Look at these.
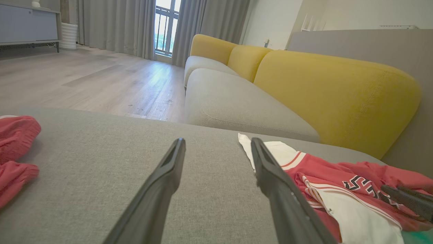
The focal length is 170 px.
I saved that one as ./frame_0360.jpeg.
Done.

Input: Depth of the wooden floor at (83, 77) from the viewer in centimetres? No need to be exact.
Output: about 153 centimetres
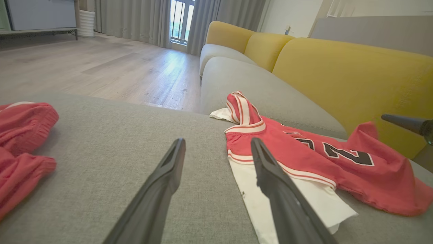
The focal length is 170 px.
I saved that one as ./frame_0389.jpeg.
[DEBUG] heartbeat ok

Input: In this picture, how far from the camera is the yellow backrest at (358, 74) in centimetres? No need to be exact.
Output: about 72 centimetres
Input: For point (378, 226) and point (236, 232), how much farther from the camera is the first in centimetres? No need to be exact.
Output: about 4 centimetres
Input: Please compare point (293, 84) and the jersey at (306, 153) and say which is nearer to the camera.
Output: the jersey at (306, 153)
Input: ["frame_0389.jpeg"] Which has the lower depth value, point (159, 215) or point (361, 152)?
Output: point (159, 215)
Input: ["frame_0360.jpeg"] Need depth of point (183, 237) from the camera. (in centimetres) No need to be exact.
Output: about 16 centimetres
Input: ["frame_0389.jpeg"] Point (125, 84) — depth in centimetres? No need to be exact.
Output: about 132 centimetres
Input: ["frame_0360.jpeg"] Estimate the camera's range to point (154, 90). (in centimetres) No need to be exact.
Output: about 172 centimetres
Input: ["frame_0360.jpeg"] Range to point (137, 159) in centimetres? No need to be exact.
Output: about 24 centimetres
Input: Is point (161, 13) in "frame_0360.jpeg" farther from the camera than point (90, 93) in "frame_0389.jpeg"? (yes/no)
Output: yes
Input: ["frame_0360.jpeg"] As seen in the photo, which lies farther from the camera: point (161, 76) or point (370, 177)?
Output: point (161, 76)
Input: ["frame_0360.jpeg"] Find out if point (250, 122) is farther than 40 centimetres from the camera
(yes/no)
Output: yes
